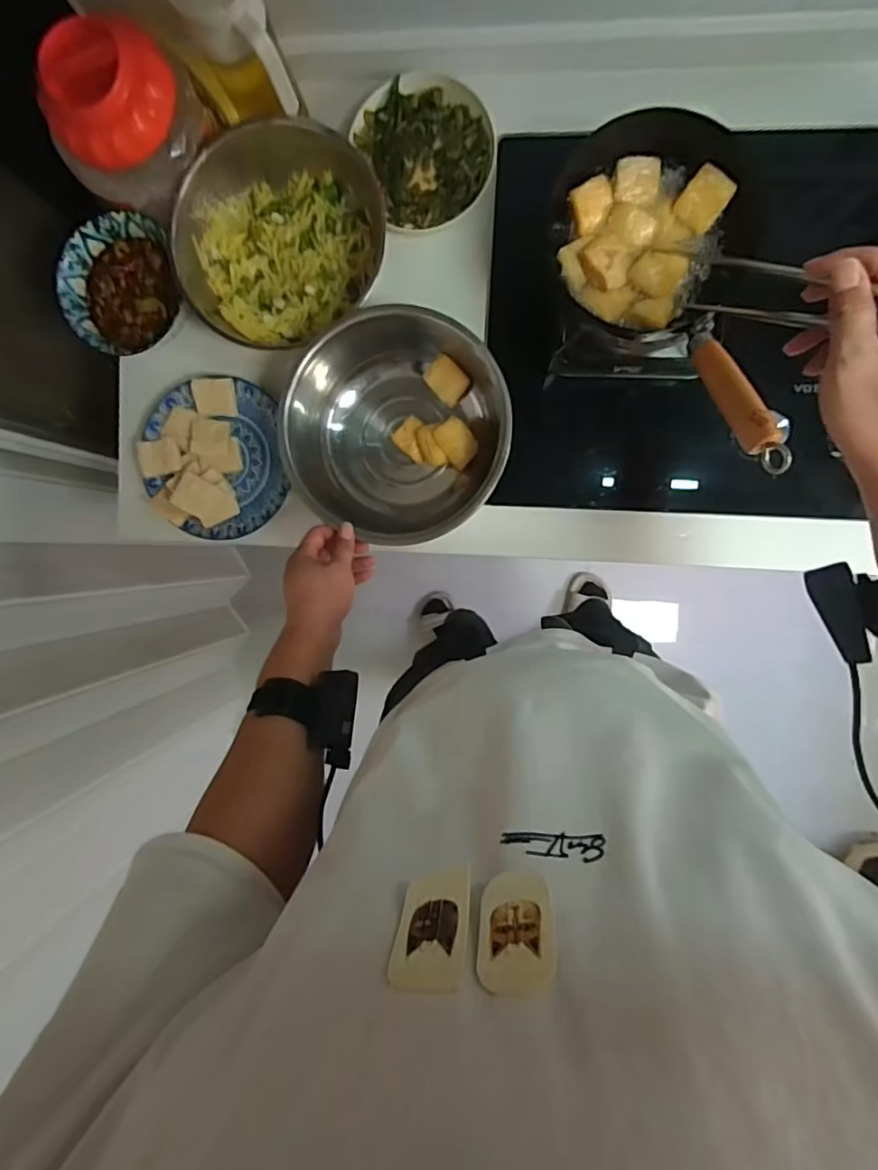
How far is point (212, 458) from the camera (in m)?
0.686
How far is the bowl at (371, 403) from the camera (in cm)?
66.7
